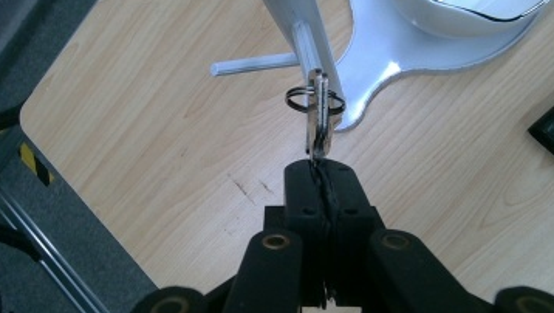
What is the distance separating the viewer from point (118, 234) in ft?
1.260

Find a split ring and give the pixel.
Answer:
[297,107]

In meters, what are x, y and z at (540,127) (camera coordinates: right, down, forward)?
(0.216, -0.024, 0.271)

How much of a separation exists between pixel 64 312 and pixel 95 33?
1.132 meters

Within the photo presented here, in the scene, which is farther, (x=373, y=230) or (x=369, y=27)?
(x=369, y=27)

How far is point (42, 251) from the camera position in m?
1.174

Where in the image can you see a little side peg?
(253, 64)

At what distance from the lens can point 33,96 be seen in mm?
422

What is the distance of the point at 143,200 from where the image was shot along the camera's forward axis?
1.241 feet

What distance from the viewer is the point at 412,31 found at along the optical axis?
0.303 meters

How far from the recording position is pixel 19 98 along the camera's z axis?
121.3cm

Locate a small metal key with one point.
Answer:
[318, 123]

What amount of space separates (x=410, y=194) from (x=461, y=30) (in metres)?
0.142

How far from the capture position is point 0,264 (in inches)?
48.10

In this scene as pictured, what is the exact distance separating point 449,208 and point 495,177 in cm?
4.7

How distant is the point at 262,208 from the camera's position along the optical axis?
0.343 metres

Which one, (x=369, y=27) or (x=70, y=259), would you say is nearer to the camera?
(x=369, y=27)

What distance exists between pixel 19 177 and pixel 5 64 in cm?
41.1

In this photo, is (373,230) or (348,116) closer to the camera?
(373,230)

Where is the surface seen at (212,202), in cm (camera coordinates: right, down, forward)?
(-6.8, 4.9, 35.7)
